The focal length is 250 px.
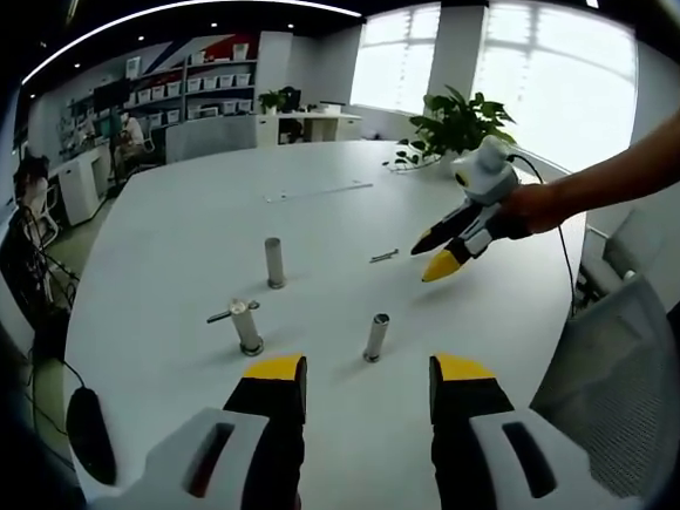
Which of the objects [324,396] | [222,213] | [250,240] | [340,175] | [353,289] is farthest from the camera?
[340,175]

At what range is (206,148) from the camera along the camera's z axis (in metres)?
0.907

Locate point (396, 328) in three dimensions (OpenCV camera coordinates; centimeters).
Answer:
(6.5, 8.7, 27.5)

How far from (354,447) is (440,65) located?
3.354 meters

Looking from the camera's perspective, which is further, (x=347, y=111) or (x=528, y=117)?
(x=347, y=111)

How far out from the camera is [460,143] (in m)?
0.727

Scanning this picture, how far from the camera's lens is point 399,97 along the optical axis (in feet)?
9.726

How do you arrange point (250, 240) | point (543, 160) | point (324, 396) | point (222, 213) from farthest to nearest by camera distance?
point (543, 160), point (222, 213), point (250, 240), point (324, 396)

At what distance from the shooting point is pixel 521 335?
0.849 feet

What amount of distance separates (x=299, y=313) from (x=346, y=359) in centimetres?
8.0

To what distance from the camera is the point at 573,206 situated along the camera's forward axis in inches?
8.02

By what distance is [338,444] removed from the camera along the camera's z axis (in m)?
0.164

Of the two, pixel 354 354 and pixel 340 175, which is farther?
pixel 340 175

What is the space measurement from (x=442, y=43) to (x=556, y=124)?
5.569 ft

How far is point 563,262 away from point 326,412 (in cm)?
62.3

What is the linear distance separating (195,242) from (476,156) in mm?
454

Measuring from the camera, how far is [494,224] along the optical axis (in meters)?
0.256

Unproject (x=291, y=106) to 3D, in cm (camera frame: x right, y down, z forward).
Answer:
(-76.8, -218.0, 313.6)

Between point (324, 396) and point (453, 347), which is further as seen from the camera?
point (453, 347)

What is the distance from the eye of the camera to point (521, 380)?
0.668 feet

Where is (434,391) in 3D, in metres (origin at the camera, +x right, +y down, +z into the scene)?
(0.040, 0.060, 0.091)

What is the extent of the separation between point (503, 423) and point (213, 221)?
0.512 metres

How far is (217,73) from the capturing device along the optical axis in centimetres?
345.3
